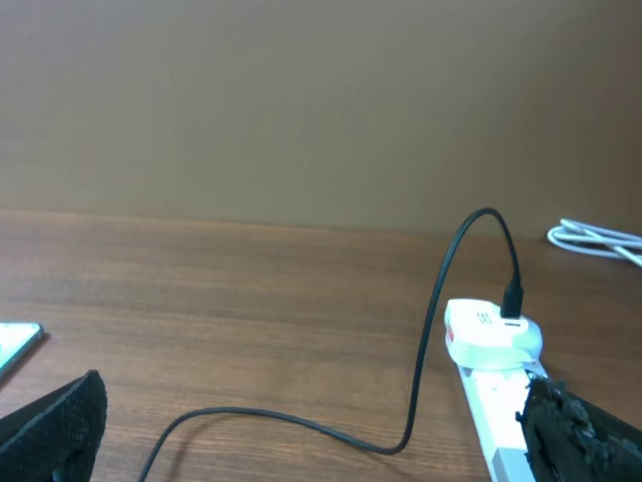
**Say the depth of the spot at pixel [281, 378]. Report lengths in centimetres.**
36.0 cm

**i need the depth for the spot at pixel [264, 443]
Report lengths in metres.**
0.303 m

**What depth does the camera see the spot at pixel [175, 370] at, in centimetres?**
36.2 cm

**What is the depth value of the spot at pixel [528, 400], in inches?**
3.7 in

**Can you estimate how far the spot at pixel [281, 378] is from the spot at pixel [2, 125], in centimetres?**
55.4 cm

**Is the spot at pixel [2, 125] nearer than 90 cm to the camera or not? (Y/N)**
Y

